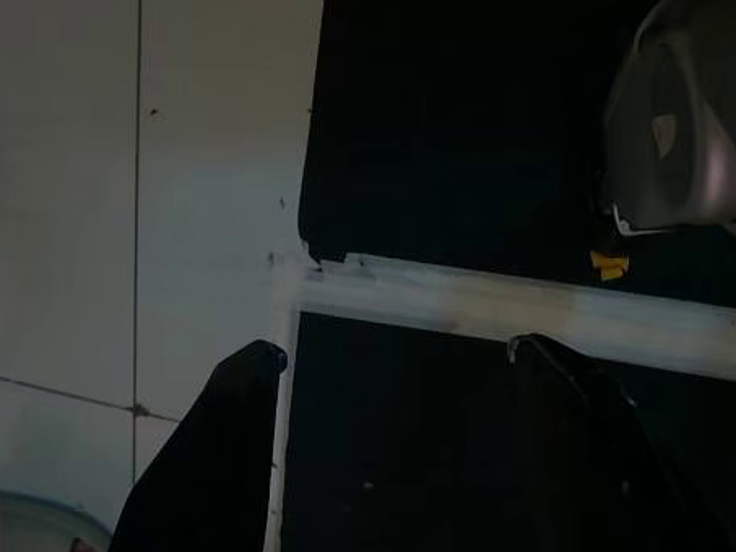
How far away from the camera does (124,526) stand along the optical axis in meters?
0.071

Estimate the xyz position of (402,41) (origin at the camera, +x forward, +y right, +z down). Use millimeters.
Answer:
(605, 31, -215)

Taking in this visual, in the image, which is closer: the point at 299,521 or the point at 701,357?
the point at 701,357

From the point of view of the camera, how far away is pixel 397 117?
62.6cm

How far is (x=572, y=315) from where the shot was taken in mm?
650

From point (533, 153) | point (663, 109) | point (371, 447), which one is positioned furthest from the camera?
point (371, 447)

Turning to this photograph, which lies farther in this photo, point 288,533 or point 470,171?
point 288,533

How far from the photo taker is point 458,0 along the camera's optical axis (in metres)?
0.585

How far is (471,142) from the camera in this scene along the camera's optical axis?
0.617 metres

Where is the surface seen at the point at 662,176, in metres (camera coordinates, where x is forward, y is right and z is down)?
(0.280, 0.124, -0.042)

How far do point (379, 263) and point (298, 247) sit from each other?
0.285 feet

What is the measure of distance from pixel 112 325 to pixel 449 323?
398mm

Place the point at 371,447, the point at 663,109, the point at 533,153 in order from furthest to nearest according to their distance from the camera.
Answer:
1. the point at 371,447
2. the point at 533,153
3. the point at 663,109

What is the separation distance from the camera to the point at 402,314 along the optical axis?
68.6cm

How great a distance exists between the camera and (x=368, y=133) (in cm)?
63.7

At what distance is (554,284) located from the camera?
2.103ft

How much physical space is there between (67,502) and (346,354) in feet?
1.543

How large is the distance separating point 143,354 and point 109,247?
0.133 meters

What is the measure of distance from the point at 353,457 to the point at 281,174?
0.329m

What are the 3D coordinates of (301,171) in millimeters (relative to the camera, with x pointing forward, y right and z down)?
(662, -67, -105)

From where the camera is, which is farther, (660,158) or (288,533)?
(288,533)

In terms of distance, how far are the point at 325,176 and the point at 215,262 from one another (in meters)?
0.161

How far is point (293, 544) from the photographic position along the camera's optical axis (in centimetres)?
81.2
